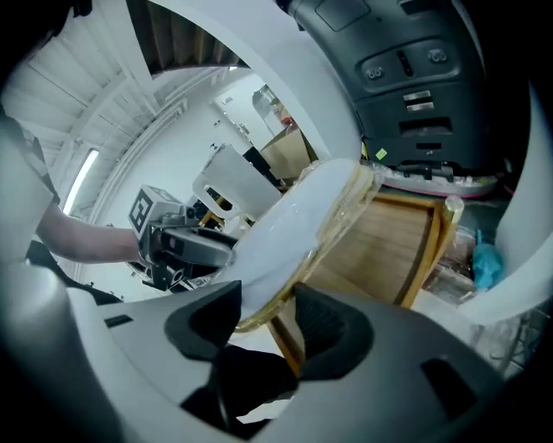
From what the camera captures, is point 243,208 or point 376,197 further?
point 243,208

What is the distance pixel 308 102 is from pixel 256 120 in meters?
3.06

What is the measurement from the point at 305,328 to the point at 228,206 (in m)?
0.61

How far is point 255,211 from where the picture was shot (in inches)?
17.08

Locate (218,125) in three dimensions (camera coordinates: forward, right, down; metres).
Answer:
(2.476, -1.200, -2.207)

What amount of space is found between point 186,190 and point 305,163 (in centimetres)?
279.9

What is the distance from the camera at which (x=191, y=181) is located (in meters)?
2.55

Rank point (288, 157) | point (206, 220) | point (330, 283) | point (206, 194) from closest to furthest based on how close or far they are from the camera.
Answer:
point (330, 283), point (206, 194), point (206, 220), point (288, 157)

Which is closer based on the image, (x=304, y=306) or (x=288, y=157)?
(x=304, y=306)

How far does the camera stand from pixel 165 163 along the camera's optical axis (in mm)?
2224

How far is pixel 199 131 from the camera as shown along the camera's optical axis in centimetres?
235.0

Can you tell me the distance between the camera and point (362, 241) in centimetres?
17.4

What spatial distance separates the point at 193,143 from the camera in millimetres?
2369

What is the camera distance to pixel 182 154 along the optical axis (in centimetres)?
234.0

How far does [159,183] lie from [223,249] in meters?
3.29

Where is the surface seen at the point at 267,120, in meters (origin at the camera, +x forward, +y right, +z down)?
(1.165, -0.033, -1.050)

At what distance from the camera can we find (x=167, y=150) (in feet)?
7.14

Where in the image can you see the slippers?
(295,216)
